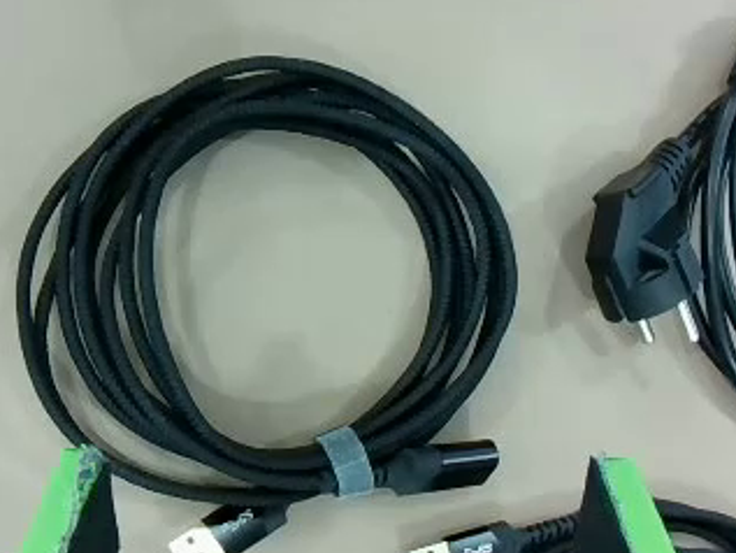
Give the depth of the spot at x=544, y=414 relative to the camera.
(A) 3.0 cm
(B) 13.1 cm
(C) 27.1 cm
(D) 6.3 cm
C
Estimate the camera's range to the spot at x=161, y=238.
(A) 24.9 cm
(B) 16.3 cm
(C) 38.0 cm
A
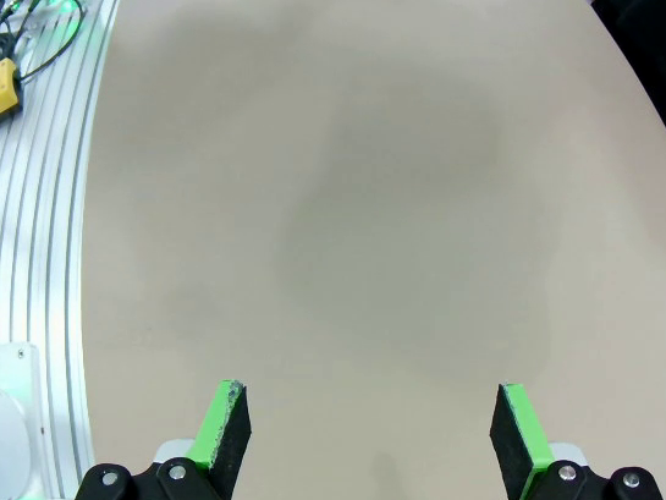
Give the depth of the spot at x=594, y=435 relative to the camera.
(A) 18.2 cm
(B) 27.8 cm
B
Estimate the camera's range to the spot at x=48, y=51.
(A) 92.6 cm
(B) 60.7 cm
(C) 26.0 cm
(D) 39.8 cm
B
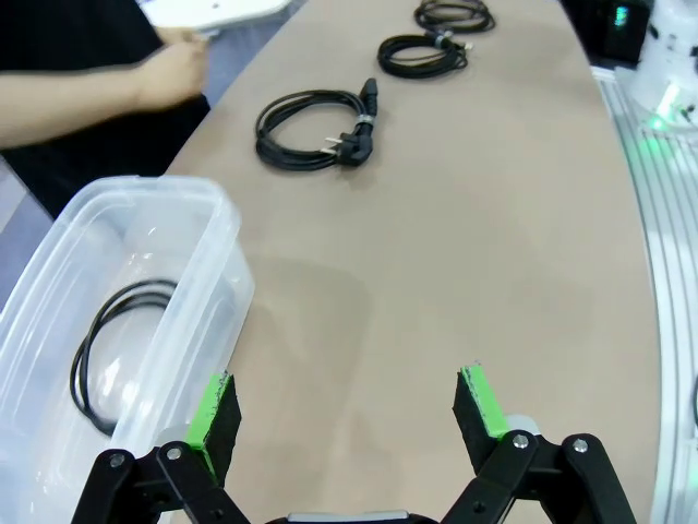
Give the depth of the spot at x=274, y=295 relative to the camera.
(A) 69.0 cm
(B) 9.8 cm
(C) 36.0 cm
(D) 18.8 cm
C
Estimate the camera's range to the spot at x=542, y=374.
(A) 27.6 cm
(B) 13.6 cm
A
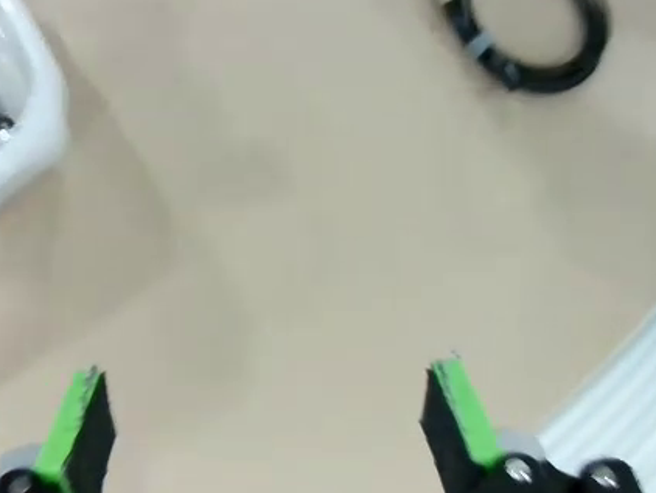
Give the depth of the spot at x=625, y=367 relative to the camera.
(A) 217.6 cm
(B) 113.7 cm
(C) 59.4 cm
(D) 416.2 cm
C
Estimate the camera's range to the spot at x=216, y=142.
(A) 17.1 cm
(B) 37.7 cm
(C) 25.4 cm
B
